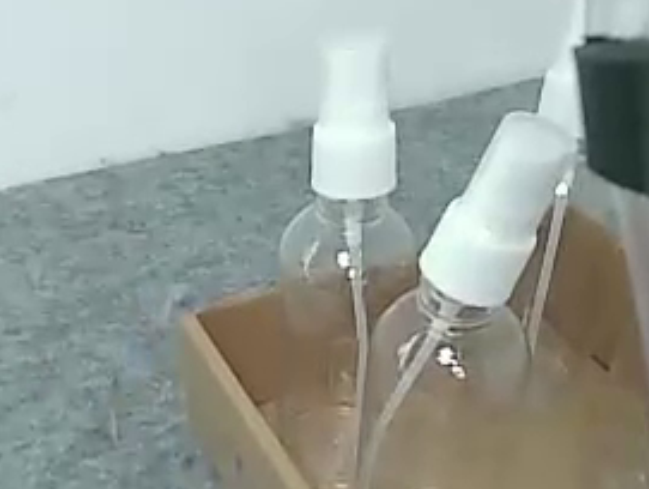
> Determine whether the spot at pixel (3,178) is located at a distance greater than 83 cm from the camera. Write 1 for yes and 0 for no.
0
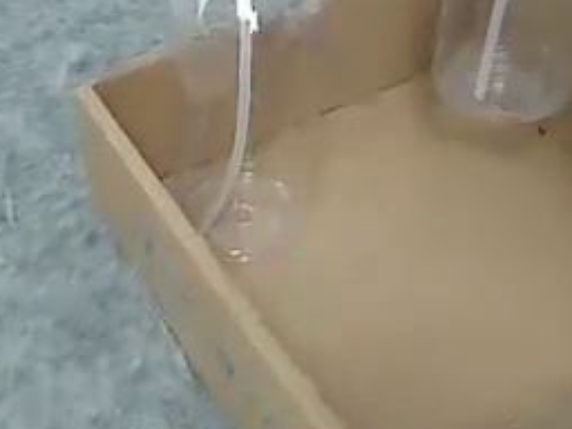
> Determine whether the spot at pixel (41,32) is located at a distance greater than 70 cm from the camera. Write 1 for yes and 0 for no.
0
